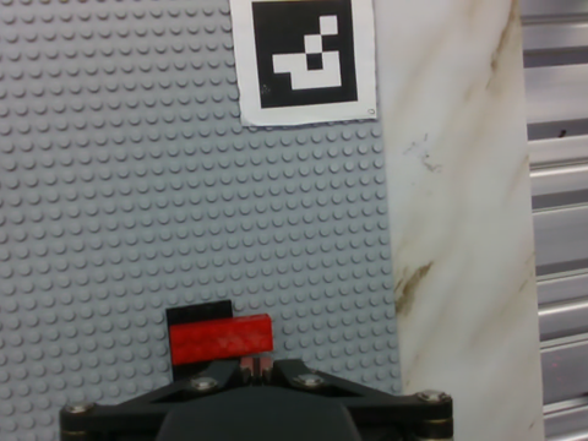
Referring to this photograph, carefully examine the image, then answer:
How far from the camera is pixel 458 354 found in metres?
0.314

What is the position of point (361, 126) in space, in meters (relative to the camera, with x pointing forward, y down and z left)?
(0.286, -0.048, -0.035)

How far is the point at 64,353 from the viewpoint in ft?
0.847

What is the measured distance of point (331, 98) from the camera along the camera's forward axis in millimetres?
278

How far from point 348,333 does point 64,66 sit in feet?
0.628

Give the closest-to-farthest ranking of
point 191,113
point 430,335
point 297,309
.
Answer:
point 191,113
point 297,309
point 430,335

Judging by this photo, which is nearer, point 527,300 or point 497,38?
point 497,38

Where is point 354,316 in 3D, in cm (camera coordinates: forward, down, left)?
(29.5, 5.1, -3.2)

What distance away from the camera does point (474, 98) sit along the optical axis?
0.991 ft

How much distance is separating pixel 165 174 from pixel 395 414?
173mm

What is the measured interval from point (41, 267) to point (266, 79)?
0.454 ft

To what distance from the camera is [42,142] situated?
0.806 feet

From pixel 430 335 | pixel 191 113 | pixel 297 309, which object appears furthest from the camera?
pixel 430 335

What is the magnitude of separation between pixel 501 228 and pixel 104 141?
8.49 inches

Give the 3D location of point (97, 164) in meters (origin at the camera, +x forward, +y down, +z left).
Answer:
(0.254, -0.026, 0.092)

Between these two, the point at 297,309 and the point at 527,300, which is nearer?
the point at 297,309

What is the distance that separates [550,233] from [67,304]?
0.864 ft

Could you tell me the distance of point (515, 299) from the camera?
1.052ft

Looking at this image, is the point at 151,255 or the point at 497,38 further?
the point at 497,38

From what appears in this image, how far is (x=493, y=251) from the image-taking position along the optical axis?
31.4 cm

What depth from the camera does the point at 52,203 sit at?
25.0 centimetres

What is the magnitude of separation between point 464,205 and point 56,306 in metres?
0.216

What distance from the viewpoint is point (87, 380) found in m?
0.262
